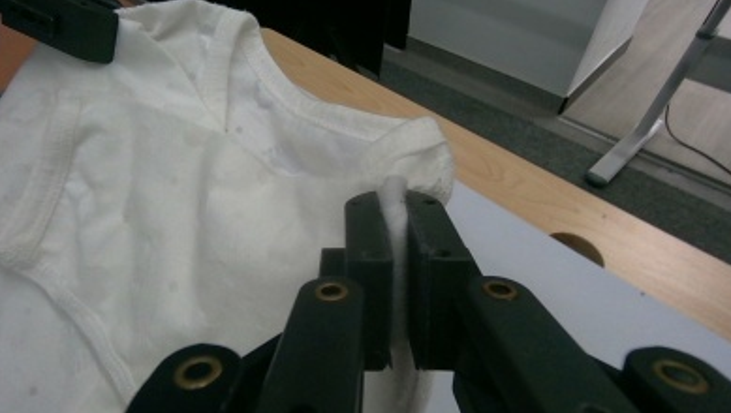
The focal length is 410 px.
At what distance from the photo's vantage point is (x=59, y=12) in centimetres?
15.7

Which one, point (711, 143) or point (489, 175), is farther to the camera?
point (711, 143)

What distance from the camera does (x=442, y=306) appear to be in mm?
77

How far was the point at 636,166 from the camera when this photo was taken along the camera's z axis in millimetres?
1390

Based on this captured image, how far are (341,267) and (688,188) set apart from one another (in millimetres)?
1619

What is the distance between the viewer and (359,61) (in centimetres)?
146.2

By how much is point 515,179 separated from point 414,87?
1.347 m

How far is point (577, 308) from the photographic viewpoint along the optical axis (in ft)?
0.935

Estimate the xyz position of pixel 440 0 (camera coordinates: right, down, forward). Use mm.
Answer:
(297, -819, 1619)

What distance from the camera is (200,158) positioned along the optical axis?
16.1cm

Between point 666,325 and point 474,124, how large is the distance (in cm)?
130.1

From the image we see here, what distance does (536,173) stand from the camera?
413 mm

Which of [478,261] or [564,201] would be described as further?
[564,201]

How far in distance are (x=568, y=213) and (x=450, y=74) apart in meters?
1.493

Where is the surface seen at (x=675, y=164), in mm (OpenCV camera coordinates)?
(1047, -143, 1404)

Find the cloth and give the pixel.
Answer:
(170, 183)

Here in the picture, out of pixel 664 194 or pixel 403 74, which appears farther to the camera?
pixel 403 74

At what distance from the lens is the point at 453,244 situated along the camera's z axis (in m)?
0.080
